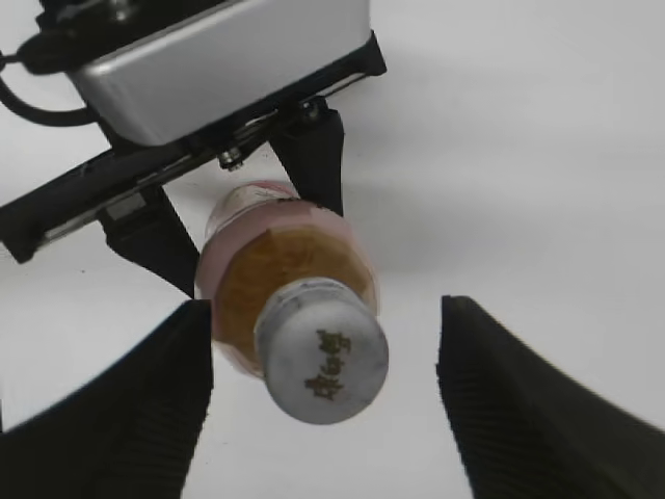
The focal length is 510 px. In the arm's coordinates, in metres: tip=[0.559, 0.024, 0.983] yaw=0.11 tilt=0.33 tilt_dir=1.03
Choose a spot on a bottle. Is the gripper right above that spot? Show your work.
Bottle: at (285, 274)
Going straight down, the gripper lands at: (330, 337)
Error right in the image ≈ -0.006 m
Error up in the image ≈ 0.008 m
Image right, in the arm's axes = (cos(yaw), sin(yaw)) = (cos(0.11), sin(0.11)) = (0.994, 0.110)
Image up, in the arm's axes = (-sin(yaw), cos(yaw)) = (-0.110, 0.994)
Move = error right × image right + error up × image up = -0.006 × (0.994, 0.110) + 0.008 × (-0.110, 0.994) = (-0.007, 0.007) m
New position = tip + move = (0.559, 0.024) + (-0.007, 0.007) = (0.552, 0.031) m
Length of the move = √((-0.007)² + 0.007²) = 0.010 m
Lined up (within 0.02 m)? 0.010 < 0.02, so yes
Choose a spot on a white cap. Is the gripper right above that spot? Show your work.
White cap: at (322, 345)
Going straight down, the gripper lands at: (330, 337)
Error right in the image ≈ -0.003 m
Error up in the image ≈ 0.001 m
Image right, in the arm's axes = (cos(yaw), sin(yaw)) = (cos(0.11), sin(0.11)) = (0.994, 0.110)
Image up, in the arm's axes = (-sin(yaw), cos(yaw)) = (-0.110, 0.994)
Move = error right × image right + error up × image up = -0.003 × (0.994, 0.110) + 0.001 × (-0.110, 0.994) = (-0.003, 0.001) m
New position = tip + move = (0.559, 0.024) + (-0.003, 0.001) = (0.556, 0.025) m
Length of the move = √((-0.003)² + 0.001²) = 0.003 m
Lined up (within 0.02 m)? 0.003 < 0.02, so yes
